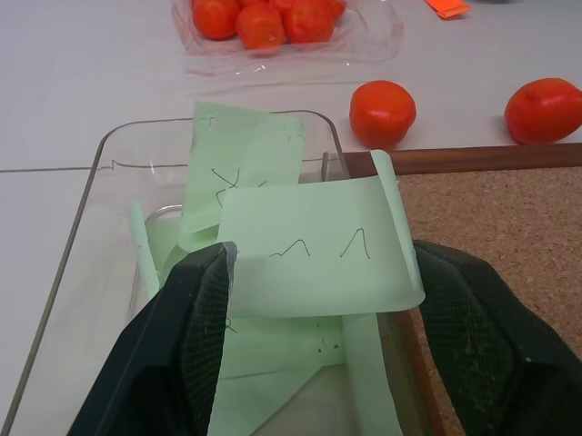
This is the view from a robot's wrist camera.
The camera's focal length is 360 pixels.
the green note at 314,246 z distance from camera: 114 millimetres
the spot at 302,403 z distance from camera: 138 millimetres
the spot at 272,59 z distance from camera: 308 millimetres
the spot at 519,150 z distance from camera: 223 millimetres
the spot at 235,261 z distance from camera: 114 millimetres
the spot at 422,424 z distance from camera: 122 millimetres
